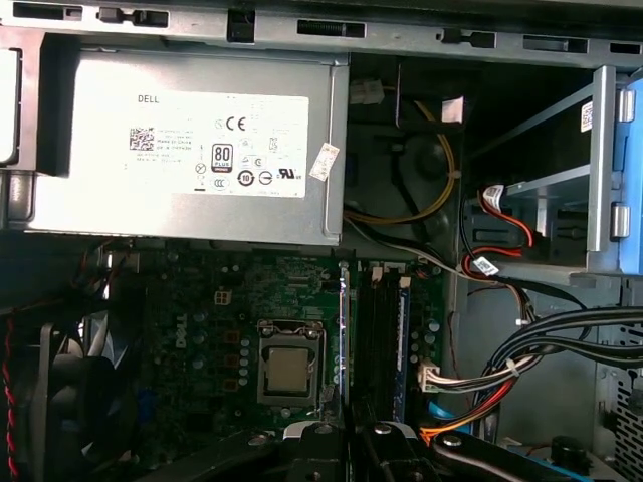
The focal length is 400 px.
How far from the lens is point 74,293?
219mm

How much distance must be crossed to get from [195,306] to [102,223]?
15.3cm

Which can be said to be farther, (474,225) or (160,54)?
(474,225)

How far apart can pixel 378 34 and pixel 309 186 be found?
0.07 metres

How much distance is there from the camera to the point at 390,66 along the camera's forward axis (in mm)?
178

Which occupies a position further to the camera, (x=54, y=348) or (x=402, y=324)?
(x=402, y=324)

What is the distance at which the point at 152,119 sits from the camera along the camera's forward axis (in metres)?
0.17

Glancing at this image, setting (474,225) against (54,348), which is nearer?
(54,348)

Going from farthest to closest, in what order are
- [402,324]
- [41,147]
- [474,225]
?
[474,225] > [402,324] > [41,147]

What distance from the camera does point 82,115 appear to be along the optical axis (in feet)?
0.54

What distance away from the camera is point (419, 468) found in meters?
0.08

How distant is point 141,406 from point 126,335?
0.08 meters

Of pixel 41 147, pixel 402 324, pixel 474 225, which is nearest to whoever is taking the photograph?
pixel 41 147

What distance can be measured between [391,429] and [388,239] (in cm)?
21.2

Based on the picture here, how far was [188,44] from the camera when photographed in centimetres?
16.3

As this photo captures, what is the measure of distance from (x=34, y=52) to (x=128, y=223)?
7.4 cm

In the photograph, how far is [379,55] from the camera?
0.16 m

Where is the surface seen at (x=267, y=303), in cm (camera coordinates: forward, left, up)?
(30.9, 4.1, -4.4)

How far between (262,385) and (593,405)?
0.28 m

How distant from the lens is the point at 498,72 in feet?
0.57

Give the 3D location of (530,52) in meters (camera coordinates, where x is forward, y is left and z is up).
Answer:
(0.161, -0.086, 0.079)

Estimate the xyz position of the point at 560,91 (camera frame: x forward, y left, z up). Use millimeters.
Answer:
(196, -119, 77)

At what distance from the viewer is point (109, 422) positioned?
0.756 feet
